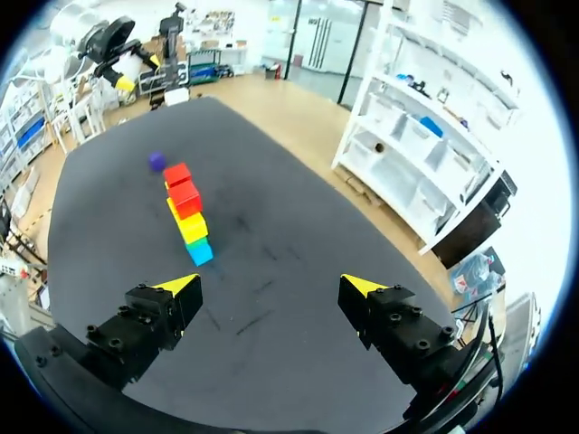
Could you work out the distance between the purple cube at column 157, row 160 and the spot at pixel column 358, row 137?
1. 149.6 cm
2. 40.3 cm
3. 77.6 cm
1
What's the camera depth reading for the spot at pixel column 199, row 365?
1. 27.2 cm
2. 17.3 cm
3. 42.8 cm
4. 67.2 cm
2
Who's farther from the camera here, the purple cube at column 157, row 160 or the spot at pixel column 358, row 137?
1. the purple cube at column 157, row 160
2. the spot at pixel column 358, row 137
2
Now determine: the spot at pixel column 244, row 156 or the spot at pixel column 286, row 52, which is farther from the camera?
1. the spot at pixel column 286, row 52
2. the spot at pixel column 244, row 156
1
